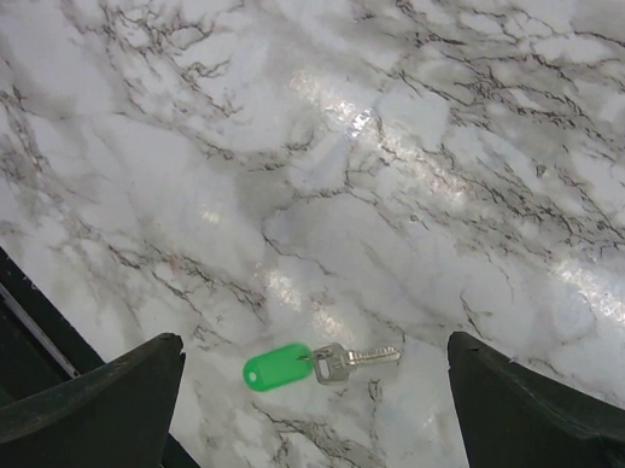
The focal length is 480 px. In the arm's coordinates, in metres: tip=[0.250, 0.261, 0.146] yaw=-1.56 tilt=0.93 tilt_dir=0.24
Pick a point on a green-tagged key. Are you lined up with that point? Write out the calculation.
Green-tagged key: at (284, 366)
Spot straight below the gripper: (388, 319)
Error right in the image ≈ -0.064 m
Error up in the image ≈ -0.028 m
Image right, in the arm's axes = (cos(yaw), sin(yaw)) = (cos(-1.56), sin(-1.56)) = (0.011, -1.000)
Image up, in the arm's axes = (-sin(yaw), cos(yaw)) = (1.000, 0.011)
Move = error right × image right + error up × image up = -0.064 × (0.011, -1.000) + (-0.028) × (1.000, 0.011) = (-0.029, 0.064) m
Goal = tip + move = (0.250, 0.261) + (-0.029, 0.064) = (0.221, 0.325) m
Distance to move = √((-0.029)² + 0.064²) = 0.070 m
Lined up (within 0.02 m)? 0.070 ≥ 0.02, so no
